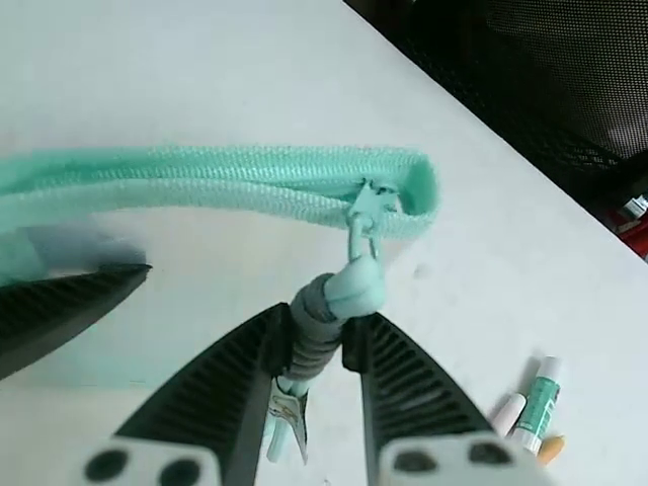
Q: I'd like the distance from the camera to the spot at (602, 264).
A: Looks like 0.447 m.
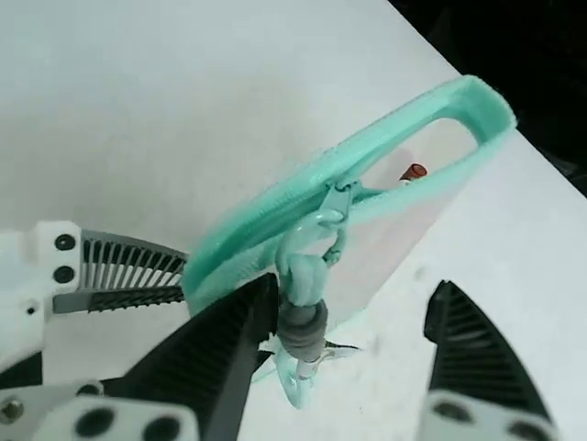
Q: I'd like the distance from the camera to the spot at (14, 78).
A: Looks like 0.315 m.
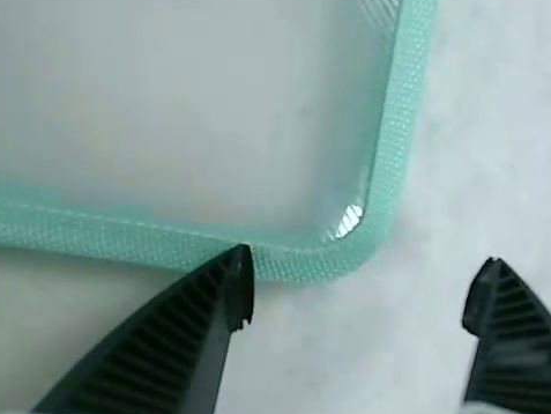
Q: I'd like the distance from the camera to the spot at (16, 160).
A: Looks like 0.153 m.
